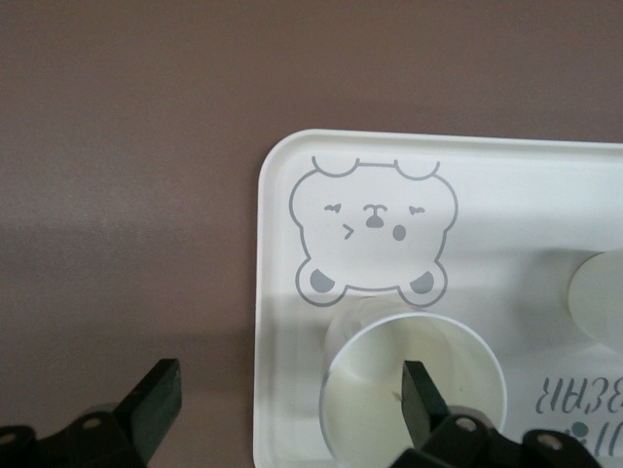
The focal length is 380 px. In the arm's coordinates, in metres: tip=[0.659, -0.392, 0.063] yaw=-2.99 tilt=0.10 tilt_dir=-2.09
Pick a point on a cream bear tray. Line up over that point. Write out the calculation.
Cream bear tray: pixel (472, 231)
Going straight down, the gripper lands at: (291, 340)
Offset right in the image ~ 0.114 m
Offset up in the image ~ 0.064 m
Image right, in the arm's axes = (cos(yaw), sin(yaw)) = (cos(-2.99), sin(-2.99)) = (-0.989, -0.151)
Image up, in the arm's axes = (-sin(yaw), cos(yaw)) = (0.151, -0.989)
Move = offset right * image right + offset up * image up = 0.114 * (-0.989, -0.151) + 0.064 * (0.151, -0.989) = (-0.103, -0.081) m
Goal = tip + move = (0.659, -0.392) + (-0.103, -0.081) = (0.556, -0.473) m
Distance to move = sqrt((-0.103)**2 + (-0.081)**2) = 0.131 m
Lined up before moving (within 0.02 m)? 0.131 >= 0.02, so no
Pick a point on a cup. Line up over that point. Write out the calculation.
Cup: pixel (596, 287)
Going straight down, the gripper lands at: (291, 340)
Offset right in the image ~ 0.176 m
Offset up in the image ~ 0.030 m
Image right, in the arm's axes = (cos(yaw), sin(yaw)) = (cos(-2.99), sin(-2.99)) = (-0.989, -0.151)
Image up, in the arm's axes = (-sin(yaw), cos(yaw)) = (0.151, -0.989)
Move = offset right * image right + offset up * image up = 0.176 * (-0.989, -0.151) + 0.030 * (0.151, -0.989) = (-0.170, -0.056) m
Goal = tip + move = (0.659, -0.392) + (-0.170, -0.056) = (0.489, -0.448) m
Distance to move = sqrt((-0.170)**2 + (-0.056)**2) = 0.179 m
Lined up before moving (within 0.02 m)? 0.179 >= 0.02, so no
